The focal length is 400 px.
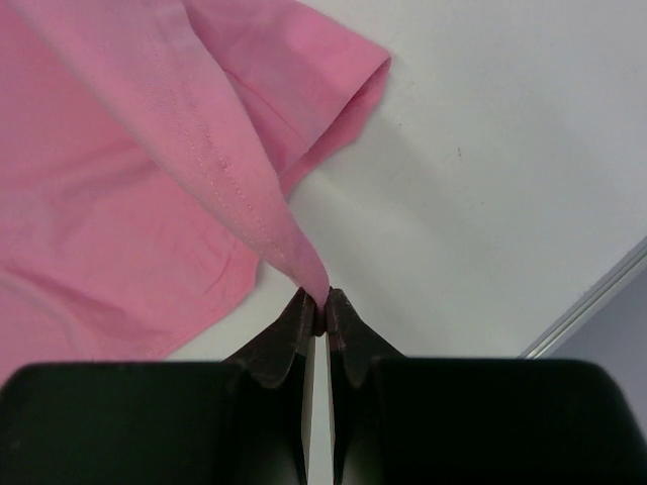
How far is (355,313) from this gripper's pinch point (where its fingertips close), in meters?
0.038

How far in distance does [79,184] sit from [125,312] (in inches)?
4.15

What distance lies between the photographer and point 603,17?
0.301 m

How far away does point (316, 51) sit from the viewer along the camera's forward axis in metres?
0.286

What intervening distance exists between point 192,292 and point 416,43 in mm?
256

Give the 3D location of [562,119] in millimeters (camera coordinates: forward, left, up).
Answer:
(315, -194, 97)

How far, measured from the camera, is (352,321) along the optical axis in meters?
0.105

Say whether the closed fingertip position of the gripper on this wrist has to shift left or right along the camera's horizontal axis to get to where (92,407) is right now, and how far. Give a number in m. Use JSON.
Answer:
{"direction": "left", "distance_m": 0.018}

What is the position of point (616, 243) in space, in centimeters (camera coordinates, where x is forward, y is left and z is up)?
(34.4, -25.9, -0.2)

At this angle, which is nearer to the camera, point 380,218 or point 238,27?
point 238,27

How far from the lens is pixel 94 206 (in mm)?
295

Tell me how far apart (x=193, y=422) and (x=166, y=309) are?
1.009 feet

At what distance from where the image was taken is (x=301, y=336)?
0.096m

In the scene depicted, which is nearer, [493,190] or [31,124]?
[31,124]

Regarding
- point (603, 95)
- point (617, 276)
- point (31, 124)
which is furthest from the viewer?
point (617, 276)

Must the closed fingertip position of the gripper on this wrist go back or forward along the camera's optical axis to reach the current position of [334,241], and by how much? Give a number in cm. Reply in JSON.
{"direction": "forward", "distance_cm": 17.1}

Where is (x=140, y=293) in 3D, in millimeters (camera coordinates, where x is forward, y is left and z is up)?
(315, 143, -42)

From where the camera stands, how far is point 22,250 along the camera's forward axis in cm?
29.8

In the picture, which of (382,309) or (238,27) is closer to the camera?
(238,27)

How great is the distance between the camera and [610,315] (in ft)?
1.242

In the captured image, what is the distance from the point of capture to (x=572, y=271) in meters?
0.346

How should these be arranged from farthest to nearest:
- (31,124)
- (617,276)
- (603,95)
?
1. (617,276)
2. (603,95)
3. (31,124)

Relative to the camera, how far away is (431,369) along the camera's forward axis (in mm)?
33

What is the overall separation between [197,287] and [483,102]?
0.267 metres

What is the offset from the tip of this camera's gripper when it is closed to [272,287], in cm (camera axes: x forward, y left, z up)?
(17.6, 3.9, -1.7)

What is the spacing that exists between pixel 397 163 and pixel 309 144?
0.070 m

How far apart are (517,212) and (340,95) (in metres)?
0.174
